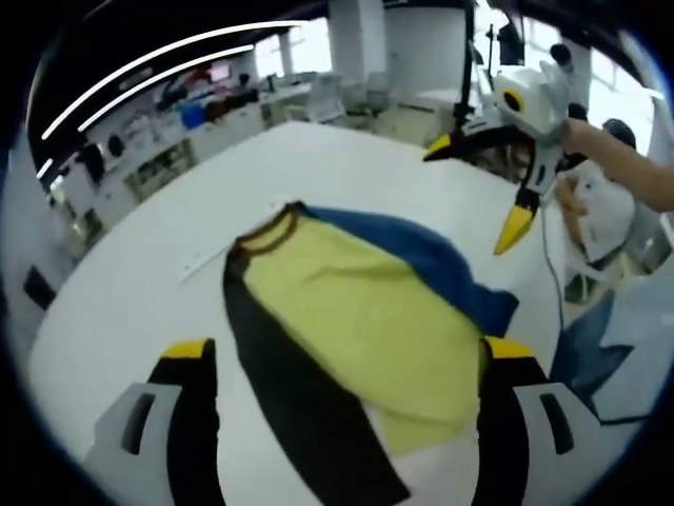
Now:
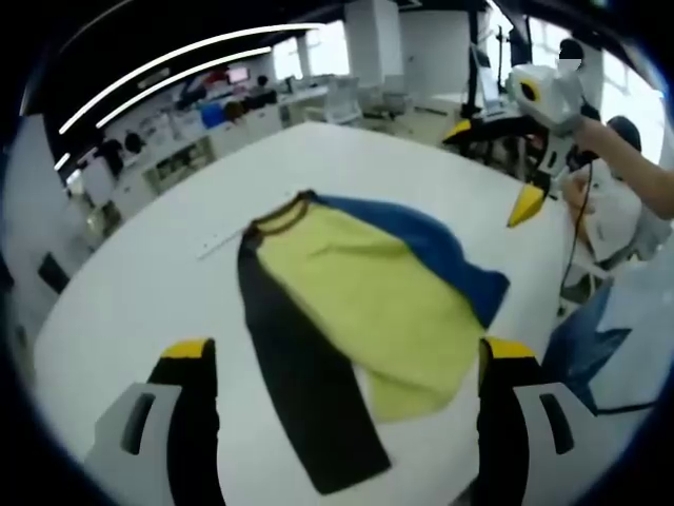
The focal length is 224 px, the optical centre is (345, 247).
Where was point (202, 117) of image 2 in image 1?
[183, 118]
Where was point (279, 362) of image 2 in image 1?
[280, 401]
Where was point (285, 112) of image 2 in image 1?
[267, 110]
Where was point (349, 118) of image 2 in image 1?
[332, 116]
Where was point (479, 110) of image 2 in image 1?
[473, 109]
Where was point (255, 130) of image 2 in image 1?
[236, 130]
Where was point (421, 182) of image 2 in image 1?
[417, 190]
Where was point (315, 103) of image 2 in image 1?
[297, 102]
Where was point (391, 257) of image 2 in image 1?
[392, 280]
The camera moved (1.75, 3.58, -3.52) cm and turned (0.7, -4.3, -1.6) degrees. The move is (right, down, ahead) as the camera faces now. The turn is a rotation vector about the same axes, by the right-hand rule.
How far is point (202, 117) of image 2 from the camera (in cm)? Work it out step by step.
Same point in image 1: (183, 118)
Lens distortion: too large to triangulate
Depth by eye ~ 164.2 cm
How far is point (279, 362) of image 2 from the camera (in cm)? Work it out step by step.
Same point in image 1: (280, 401)
Lens distortion: too large to triangulate
Depth by eye ~ 24.2 cm
